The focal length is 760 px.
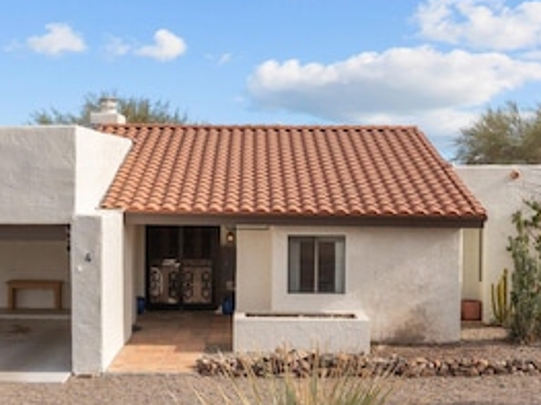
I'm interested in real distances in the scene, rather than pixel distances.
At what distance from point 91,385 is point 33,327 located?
18.7 feet

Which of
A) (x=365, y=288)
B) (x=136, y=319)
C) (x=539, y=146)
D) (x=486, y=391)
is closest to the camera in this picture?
(x=486, y=391)

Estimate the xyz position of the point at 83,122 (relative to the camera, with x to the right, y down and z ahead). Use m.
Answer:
(-9.69, -4.12, 38.78)

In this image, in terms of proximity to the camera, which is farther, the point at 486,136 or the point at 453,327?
the point at 486,136

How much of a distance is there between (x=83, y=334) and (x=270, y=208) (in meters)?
4.37

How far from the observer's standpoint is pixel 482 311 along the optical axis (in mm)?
17620

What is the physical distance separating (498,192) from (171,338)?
8.23 meters

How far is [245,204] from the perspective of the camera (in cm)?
1508

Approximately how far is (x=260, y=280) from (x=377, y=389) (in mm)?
10683

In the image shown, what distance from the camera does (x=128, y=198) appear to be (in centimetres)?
1530

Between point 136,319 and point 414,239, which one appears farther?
point 136,319

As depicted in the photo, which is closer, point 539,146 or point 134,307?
point 134,307

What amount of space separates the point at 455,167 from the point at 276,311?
5.99 meters

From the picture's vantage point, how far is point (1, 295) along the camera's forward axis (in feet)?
63.4

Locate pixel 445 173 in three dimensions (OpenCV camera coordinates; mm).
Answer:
(3896, -635, 17088)

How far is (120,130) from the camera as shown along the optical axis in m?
19.7

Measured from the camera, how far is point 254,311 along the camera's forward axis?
1534 cm

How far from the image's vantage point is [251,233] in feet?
50.4

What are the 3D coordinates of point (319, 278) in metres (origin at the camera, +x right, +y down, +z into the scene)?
(0.98, 1.53, 15.18)

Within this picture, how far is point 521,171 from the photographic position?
17.8 m

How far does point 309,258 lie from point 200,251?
457 centimetres

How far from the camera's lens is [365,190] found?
635 inches

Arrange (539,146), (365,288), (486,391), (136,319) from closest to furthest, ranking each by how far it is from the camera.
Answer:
(486,391) → (365,288) → (136,319) → (539,146)
